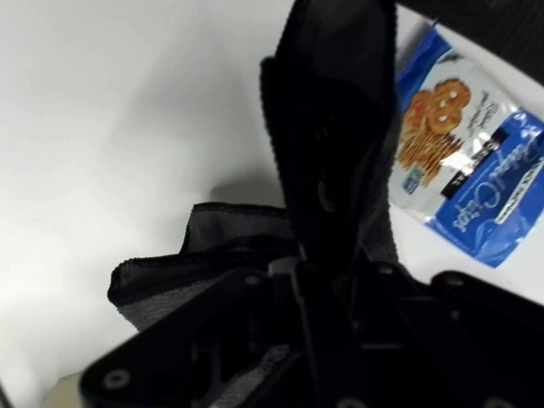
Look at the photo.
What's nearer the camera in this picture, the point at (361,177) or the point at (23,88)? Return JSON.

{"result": "point at (361,177)"}

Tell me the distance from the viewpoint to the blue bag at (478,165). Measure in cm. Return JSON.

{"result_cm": 37.7}

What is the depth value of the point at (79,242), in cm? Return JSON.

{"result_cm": 34.5}

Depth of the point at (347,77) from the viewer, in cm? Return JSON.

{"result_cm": 15.9}

